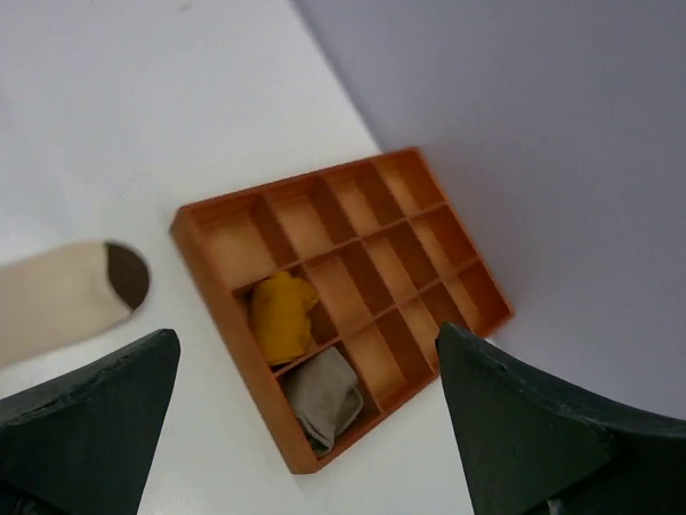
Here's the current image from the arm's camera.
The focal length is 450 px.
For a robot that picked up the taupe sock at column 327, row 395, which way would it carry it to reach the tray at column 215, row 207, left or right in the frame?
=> left
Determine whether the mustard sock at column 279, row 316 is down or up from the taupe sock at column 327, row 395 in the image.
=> up
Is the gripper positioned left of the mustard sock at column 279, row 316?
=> nope
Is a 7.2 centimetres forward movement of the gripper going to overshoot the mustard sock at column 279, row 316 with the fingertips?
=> nope
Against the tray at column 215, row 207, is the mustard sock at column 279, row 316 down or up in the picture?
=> down
